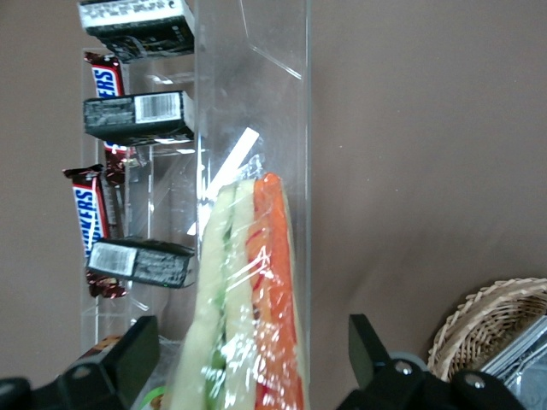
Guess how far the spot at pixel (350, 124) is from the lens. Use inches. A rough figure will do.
14 inches.
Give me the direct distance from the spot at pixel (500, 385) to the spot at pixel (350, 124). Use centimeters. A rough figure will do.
31 centimeters.
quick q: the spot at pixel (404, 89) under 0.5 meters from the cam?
Yes.
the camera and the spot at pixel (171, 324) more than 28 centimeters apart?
Yes.
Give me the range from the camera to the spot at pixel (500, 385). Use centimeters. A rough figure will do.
9 centimeters.
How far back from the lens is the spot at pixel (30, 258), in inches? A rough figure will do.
15 inches.
